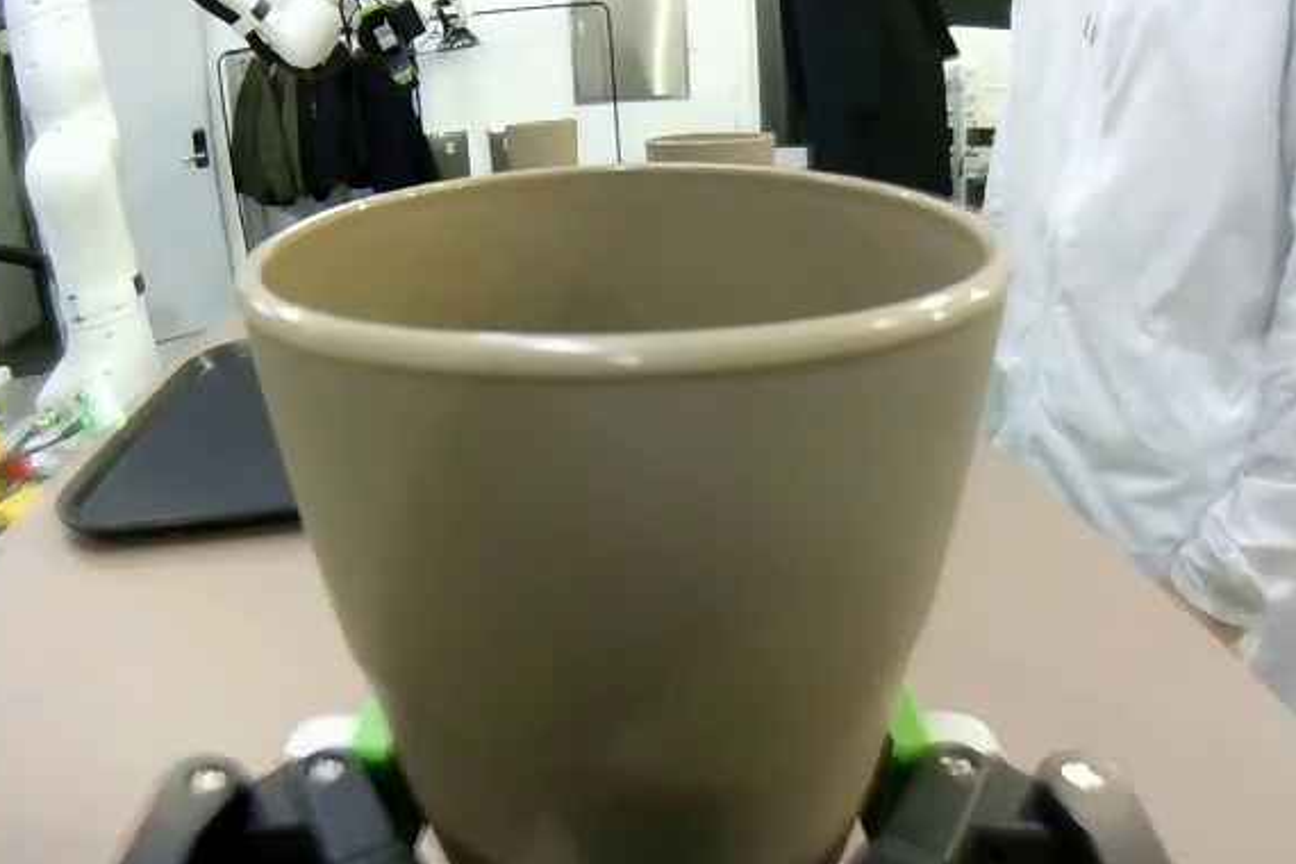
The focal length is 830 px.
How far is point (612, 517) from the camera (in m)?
0.059
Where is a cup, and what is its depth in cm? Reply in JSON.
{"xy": [628, 428], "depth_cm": 5.6}
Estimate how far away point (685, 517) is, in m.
0.060
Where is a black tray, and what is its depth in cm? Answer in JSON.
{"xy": [194, 467], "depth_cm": 46.8}
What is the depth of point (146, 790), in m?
0.228
